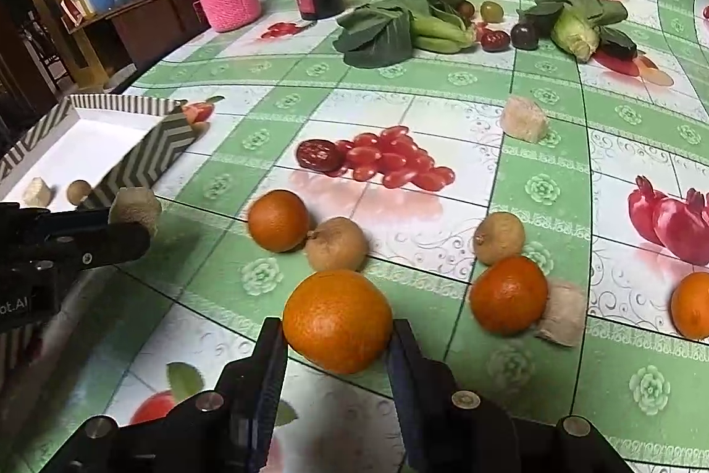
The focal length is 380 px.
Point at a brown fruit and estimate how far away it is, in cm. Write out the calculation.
Position in the image: (336, 243)
Edges: (304, 245), (368, 243)
Apparent size = √((368 - 304)² + (245 - 243)²) = 64 px
Physical size ≈ 2.9 cm
Distance = focal length × physical size / apparent size = 380 × 2.9 / 64 = 17.2 cm
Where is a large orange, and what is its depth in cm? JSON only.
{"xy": [336, 321], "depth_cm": 10.3}
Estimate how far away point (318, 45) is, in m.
0.355
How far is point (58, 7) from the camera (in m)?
1.395
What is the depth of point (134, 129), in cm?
31.4
